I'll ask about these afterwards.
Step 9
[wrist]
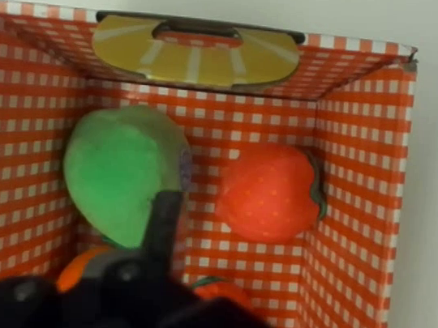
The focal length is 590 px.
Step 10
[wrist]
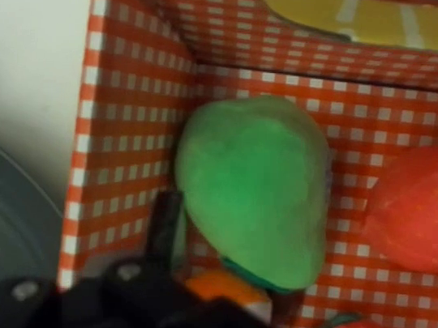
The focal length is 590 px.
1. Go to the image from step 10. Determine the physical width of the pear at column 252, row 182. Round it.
Best guess: 6 centimetres.
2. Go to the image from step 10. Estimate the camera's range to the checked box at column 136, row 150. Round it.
Roughly 22 centimetres from the viewpoint.
